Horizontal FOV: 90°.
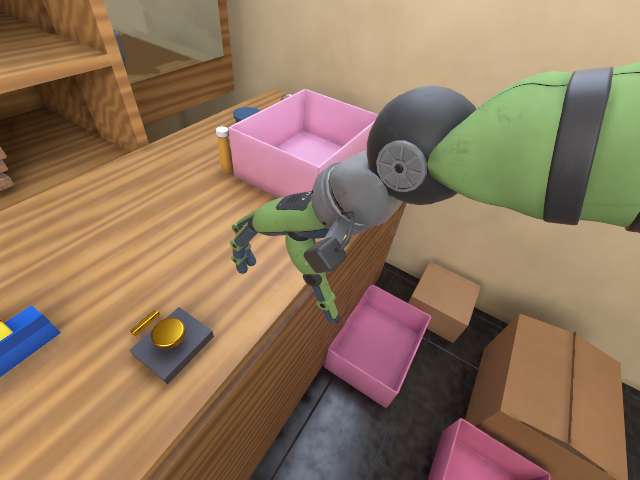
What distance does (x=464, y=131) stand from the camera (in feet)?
0.563

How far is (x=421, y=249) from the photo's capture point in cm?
174.3

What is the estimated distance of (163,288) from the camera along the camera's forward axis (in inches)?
27.28

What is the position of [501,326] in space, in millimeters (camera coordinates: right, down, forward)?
(964, 459, 1707)

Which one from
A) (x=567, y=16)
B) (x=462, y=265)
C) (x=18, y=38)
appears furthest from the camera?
(x=462, y=265)

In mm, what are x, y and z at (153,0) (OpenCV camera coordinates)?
(-564, -811, 1089)

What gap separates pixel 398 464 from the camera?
123.3cm

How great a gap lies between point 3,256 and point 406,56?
4.503ft

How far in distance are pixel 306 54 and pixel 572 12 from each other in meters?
0.961

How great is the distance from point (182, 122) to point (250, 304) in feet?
6.403

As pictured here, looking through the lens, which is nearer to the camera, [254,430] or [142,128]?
[254,430]

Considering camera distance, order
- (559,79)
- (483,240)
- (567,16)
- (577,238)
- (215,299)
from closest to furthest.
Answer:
1. (559,79)
2. (215,299)
3. (567,16)
4. (577,238)
5. (483,240)

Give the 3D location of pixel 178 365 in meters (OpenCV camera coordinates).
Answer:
(-0.248, 0.220, 0.563)

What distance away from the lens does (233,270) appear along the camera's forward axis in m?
0.744

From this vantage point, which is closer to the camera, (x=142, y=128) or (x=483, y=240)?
(x=142, y=128)

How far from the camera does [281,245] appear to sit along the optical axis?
31.95 inches

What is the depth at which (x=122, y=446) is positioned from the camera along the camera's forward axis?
493 millimetres

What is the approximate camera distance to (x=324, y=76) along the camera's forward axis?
4.794 feet

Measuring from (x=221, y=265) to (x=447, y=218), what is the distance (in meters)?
1.171

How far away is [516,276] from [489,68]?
0.939 m

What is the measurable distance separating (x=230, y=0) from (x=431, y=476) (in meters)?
2.167

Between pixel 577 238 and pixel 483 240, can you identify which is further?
pixel 483 240

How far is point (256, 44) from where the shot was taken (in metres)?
1.554
